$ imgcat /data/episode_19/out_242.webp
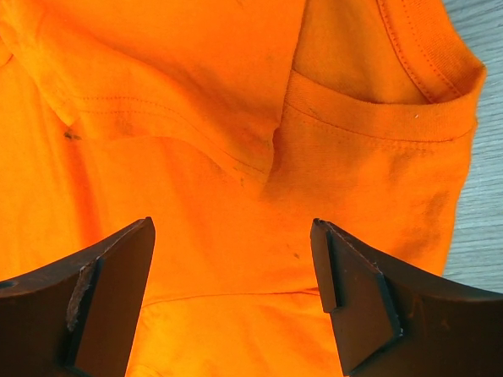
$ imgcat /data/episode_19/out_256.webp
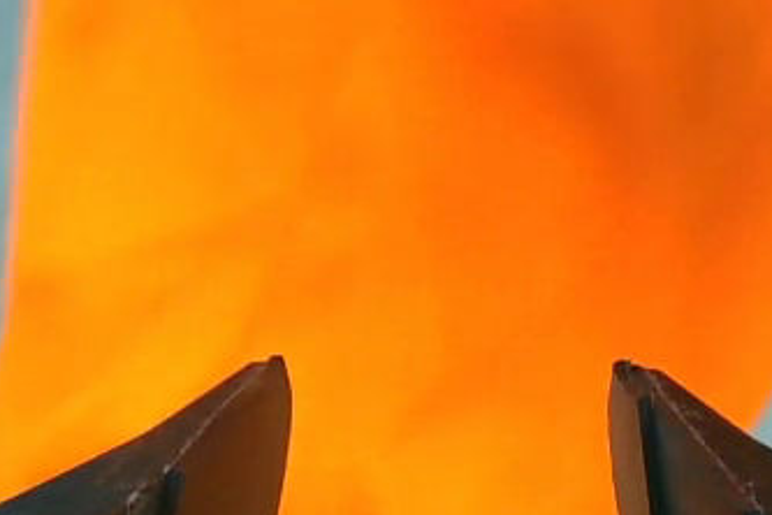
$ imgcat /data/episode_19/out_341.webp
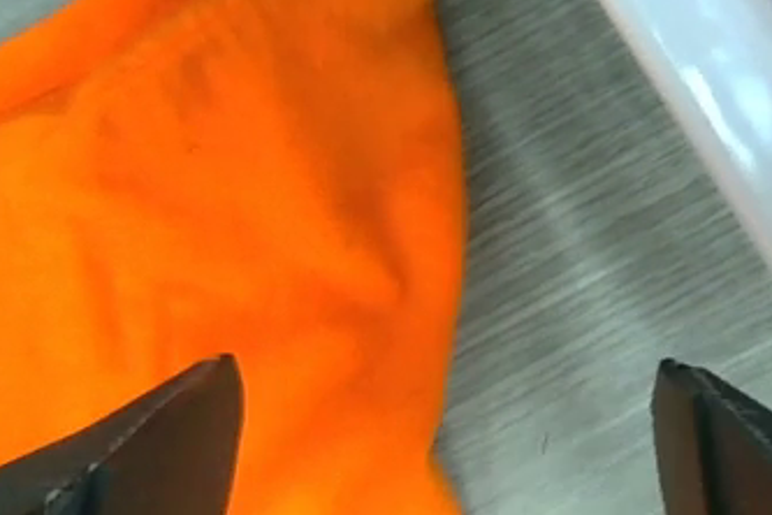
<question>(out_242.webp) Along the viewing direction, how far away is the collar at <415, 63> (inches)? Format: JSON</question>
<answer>{"result_in": 5.7}</answer>
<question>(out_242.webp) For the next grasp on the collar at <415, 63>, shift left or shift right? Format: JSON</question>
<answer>{"result": "right"}</answer>
